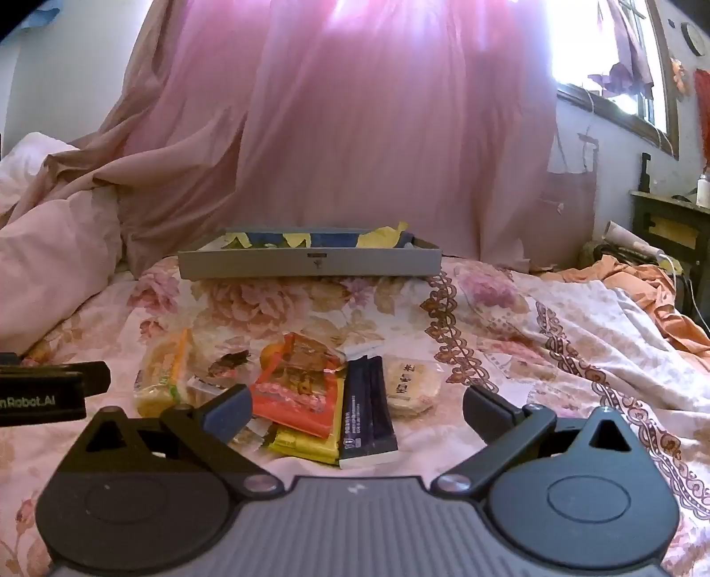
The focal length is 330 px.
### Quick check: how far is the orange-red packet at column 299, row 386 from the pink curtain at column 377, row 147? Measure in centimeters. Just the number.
54.1

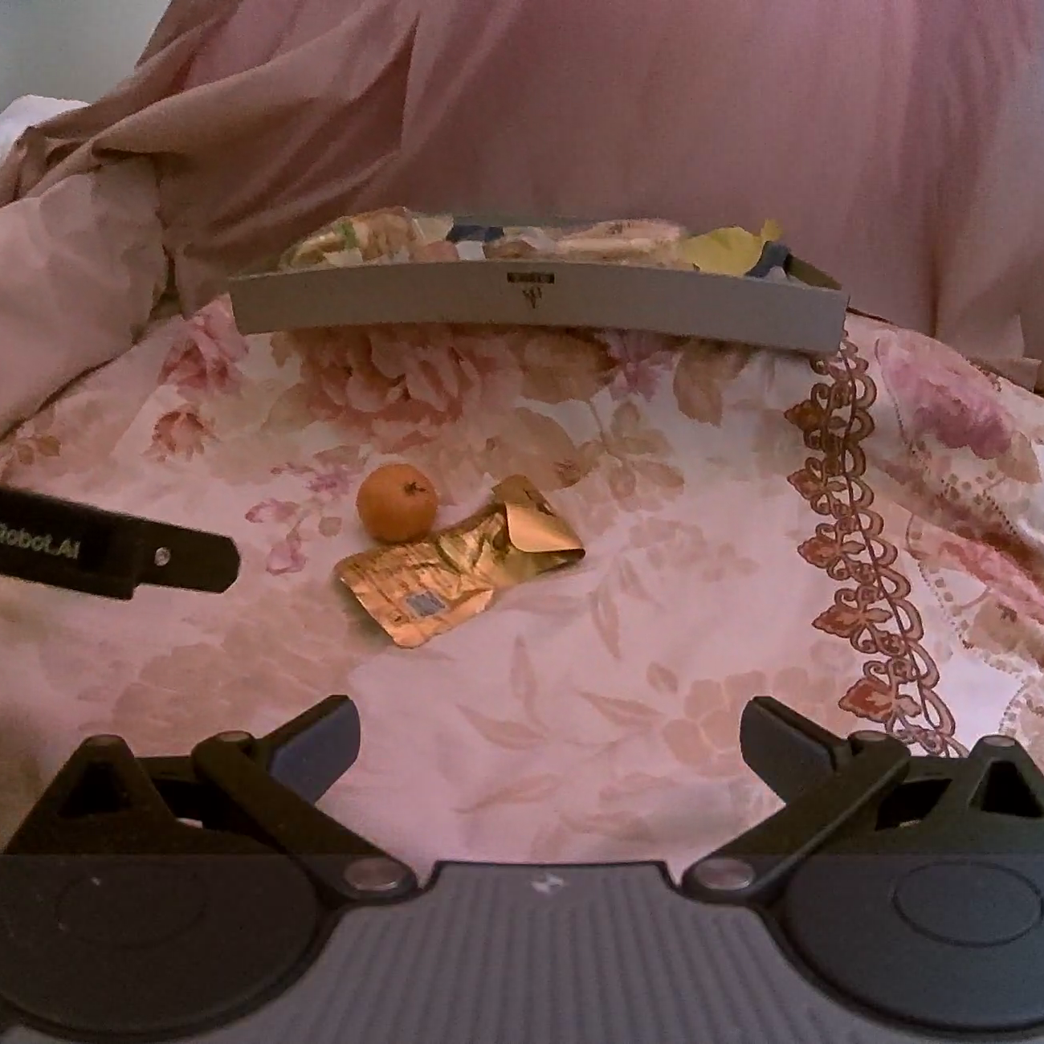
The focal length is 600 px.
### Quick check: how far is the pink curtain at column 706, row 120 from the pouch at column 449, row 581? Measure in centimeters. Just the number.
49.4

